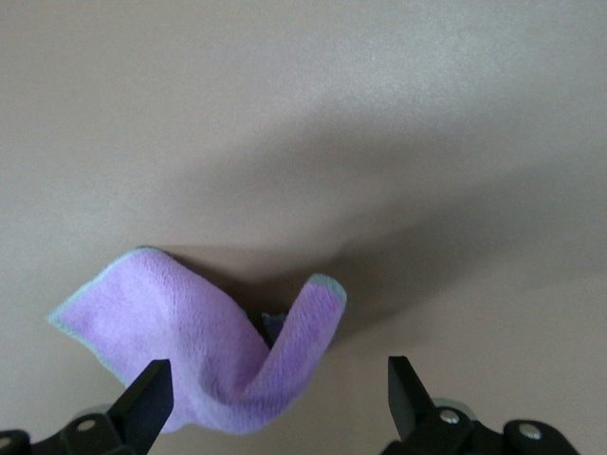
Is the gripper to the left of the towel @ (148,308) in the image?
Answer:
No.
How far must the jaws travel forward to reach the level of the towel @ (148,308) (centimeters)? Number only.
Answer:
7.5
